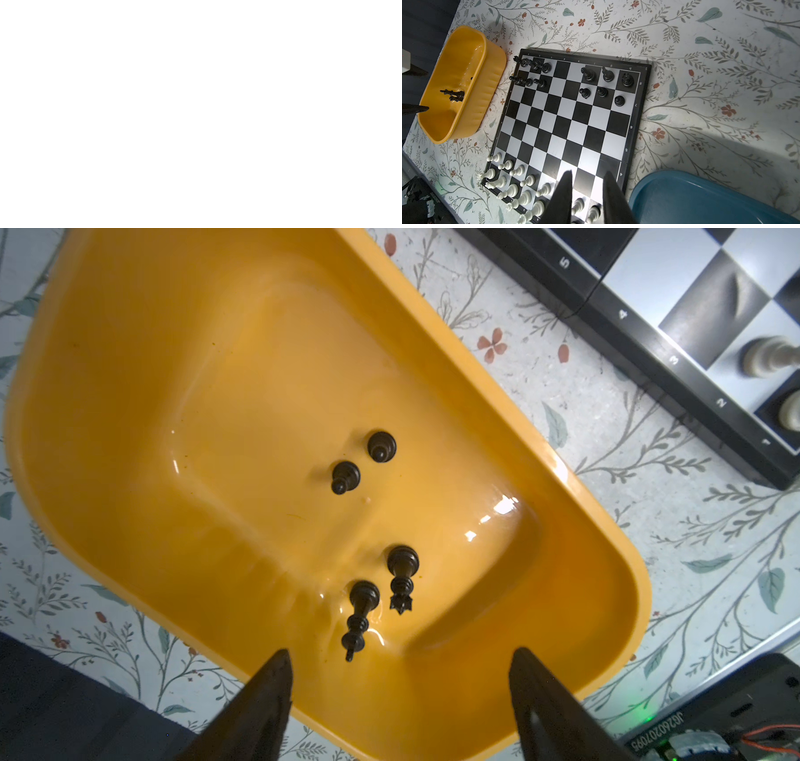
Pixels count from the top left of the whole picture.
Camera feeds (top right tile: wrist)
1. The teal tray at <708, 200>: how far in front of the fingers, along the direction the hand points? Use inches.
The teal tray at <708, 200>: 1.9 inches.
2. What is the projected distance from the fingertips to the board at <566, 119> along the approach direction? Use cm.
About 16.0 centimeters.
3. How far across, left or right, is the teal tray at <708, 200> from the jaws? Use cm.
I'd say 15.1 centimeters right.
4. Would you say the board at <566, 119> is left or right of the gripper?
I'm going with left.
